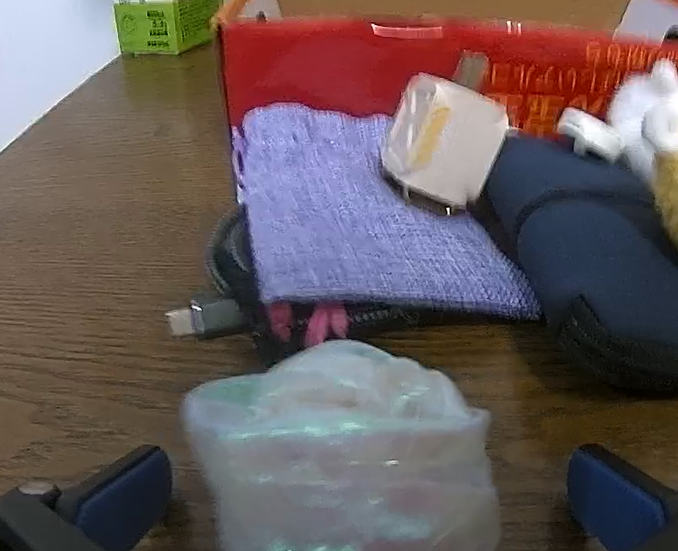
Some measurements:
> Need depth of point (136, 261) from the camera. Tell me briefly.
9.5 inches from the camera.
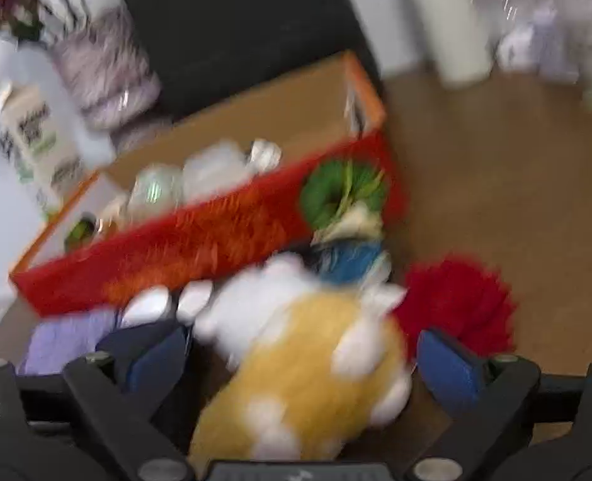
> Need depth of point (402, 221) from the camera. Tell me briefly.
12.1 inches from the camera.
